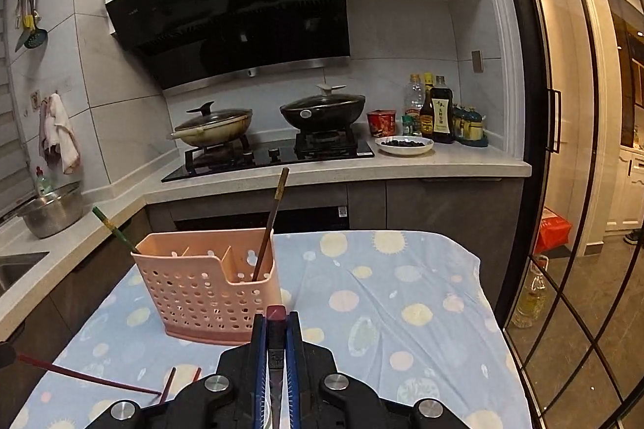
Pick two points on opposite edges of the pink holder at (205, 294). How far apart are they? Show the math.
Physical size ≈ 15.8 cm
Opposite edges: (204, 231), (209, 343)
Apparent size = √((209 − 204)² + (343 − 231)²) = 112 px
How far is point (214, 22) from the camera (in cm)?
91.4
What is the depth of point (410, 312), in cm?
40.5
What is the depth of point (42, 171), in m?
0.97
